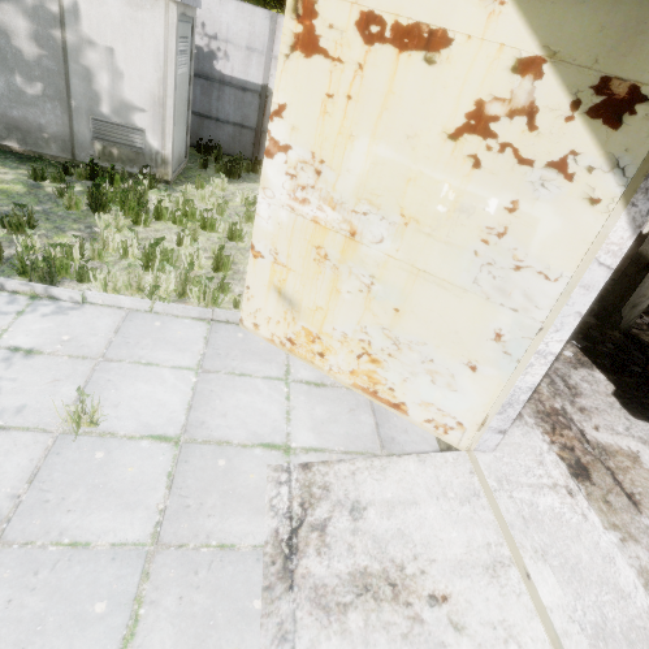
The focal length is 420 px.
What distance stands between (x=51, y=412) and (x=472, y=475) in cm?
388

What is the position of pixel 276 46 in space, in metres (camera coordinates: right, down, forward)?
(-1.23, -7.38, 11.26)

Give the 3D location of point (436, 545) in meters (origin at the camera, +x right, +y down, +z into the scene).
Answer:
(0.91, 1.78, 3.26)

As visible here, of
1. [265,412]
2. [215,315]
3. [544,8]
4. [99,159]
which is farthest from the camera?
[99,159]

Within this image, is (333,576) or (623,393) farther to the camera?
(623,393)

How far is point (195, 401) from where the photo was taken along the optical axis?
14.3 ft

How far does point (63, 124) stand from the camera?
8633 millimetres

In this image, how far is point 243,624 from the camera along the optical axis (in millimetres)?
2805

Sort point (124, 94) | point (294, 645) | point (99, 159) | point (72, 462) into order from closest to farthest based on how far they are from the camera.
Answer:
1. point (294, 645)
2. point (72, 462)
3. point (124, 94)
4. point (99, 159)

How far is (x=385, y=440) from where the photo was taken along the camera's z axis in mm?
4486

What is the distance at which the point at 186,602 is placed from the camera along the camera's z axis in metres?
2.85

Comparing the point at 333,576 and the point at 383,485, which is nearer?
the point at 333,576

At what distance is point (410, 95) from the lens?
121 inches

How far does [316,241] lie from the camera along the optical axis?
12.9 ft

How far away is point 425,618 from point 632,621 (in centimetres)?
161

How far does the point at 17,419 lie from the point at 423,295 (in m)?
3.67

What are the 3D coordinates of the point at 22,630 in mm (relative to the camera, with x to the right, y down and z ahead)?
(-1787, 1824, 2574)

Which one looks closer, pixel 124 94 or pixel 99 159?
pixel 124 94

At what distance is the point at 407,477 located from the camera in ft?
12.4

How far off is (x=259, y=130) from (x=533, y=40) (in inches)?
430

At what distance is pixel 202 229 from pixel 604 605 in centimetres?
759

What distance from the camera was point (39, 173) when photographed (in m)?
7.91

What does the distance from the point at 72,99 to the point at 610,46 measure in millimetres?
9274
